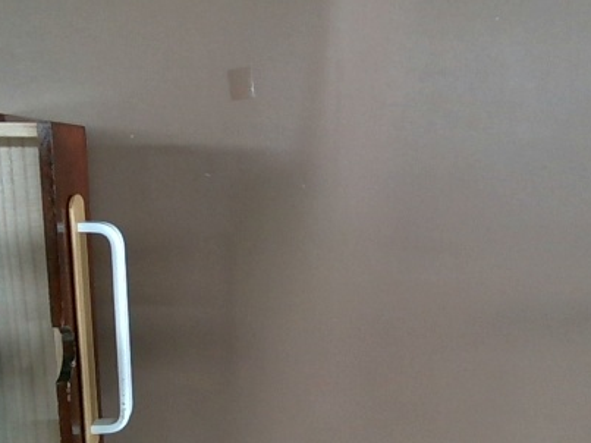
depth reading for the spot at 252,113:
56.3 cm
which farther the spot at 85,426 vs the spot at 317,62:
The spot at 317,62
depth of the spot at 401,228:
58.4 cm
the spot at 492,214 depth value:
58.6 cm
